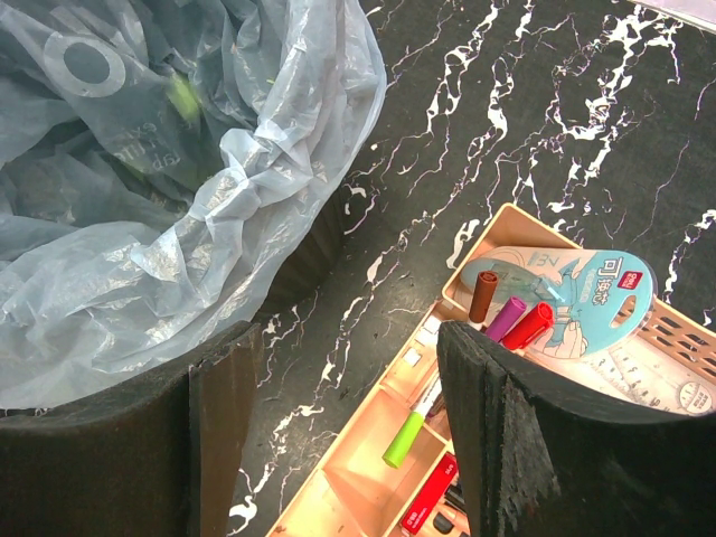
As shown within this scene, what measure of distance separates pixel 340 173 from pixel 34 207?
0.196 metres

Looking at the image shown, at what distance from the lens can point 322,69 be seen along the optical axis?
0.491ft

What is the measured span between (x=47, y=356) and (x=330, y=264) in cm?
25.4

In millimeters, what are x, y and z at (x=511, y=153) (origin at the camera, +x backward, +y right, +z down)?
(-416, 145, -113)

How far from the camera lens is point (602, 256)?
0.926ft

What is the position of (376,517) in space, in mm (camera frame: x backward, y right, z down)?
(-320, 13, 179)

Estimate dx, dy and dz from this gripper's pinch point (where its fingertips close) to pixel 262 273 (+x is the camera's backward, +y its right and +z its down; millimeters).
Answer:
(-2, -25, -16)

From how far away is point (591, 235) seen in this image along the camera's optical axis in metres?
0.393

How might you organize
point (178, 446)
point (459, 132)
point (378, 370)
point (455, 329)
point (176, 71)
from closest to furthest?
1. point (178, 446)
2. point (455, 329)
3. point (176, 71)
4. point (378, 370)
5. point (459, 132)

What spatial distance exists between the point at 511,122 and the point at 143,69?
12.56 inches

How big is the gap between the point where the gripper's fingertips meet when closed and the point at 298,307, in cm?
26.5

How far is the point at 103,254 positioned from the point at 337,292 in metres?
0.275

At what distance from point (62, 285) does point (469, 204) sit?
0.344 m

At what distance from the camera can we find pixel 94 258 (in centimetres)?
14.0

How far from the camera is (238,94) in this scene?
0.305 meters

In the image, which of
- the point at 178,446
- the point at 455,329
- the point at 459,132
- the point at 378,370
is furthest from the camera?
the point at 459,132

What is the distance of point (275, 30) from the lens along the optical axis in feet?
0.837

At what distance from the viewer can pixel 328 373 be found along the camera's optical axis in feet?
1.295

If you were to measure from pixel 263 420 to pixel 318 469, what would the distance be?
0.074 meters

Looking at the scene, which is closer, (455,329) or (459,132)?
(455,329)

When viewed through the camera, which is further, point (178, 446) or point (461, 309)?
point (461, 309)

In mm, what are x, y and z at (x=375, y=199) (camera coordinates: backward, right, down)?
(-421, 15, -70)

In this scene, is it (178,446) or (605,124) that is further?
(605,124)

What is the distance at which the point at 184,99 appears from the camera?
0.308 meters

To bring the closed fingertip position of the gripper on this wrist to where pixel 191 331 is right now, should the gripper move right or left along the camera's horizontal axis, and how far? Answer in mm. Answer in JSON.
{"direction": "left", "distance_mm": 48}

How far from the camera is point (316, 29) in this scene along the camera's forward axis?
0.473ft

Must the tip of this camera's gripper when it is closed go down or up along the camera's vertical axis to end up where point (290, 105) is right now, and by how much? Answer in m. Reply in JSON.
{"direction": "up", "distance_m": 0.071}
